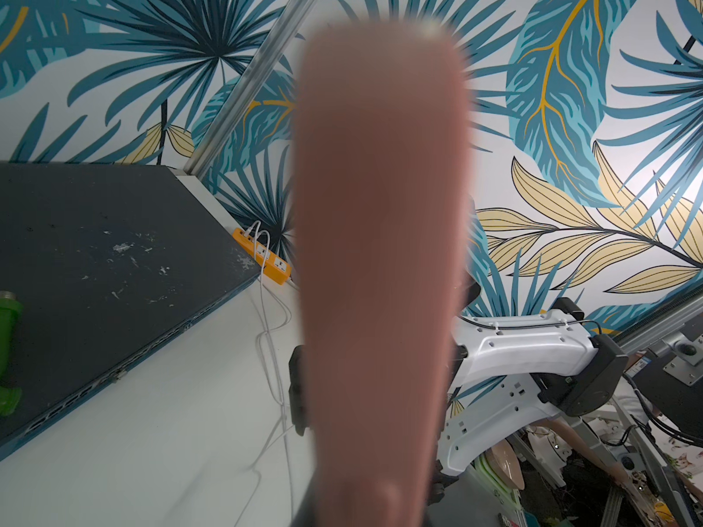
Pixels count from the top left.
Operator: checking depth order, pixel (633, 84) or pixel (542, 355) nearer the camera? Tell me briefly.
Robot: The closer one is pixel (542, 355).
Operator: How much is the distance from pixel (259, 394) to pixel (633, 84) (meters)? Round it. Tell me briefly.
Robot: They're about 0.86 metres apart.
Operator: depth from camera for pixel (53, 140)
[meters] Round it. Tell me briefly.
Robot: Roughly 0.47 metres.
